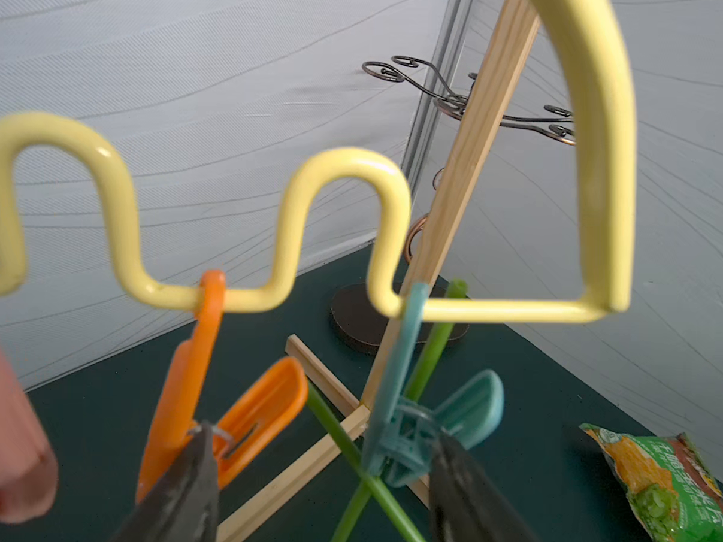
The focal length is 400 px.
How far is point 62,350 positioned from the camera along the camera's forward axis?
0.44 meters

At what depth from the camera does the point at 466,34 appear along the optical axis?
624 millimetres

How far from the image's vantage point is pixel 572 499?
0.49m

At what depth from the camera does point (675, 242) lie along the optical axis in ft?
1.79

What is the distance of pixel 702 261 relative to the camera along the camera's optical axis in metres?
0.54

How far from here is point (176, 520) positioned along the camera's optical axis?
0.214ft

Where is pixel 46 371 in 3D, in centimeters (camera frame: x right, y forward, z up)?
(-35.5, 43.4, -10.6)

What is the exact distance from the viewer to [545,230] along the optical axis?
649 mm

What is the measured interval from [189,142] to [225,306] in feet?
1.33

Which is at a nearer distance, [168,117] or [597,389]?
[168,117]

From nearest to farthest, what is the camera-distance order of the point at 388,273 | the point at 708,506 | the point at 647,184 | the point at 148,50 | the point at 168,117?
the point at 388,273, the point at 148,50, the point at 168,117, the point at 708,506, the point at 647,184

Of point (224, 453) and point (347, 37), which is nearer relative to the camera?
point (224, 453)

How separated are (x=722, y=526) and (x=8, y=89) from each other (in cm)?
75.6

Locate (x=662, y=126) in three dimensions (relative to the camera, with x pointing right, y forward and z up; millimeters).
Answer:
(365, 513, 167)

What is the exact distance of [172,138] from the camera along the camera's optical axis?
15.89 inches

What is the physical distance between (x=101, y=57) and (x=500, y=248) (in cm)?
62.0

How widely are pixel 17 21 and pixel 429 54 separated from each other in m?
0.54
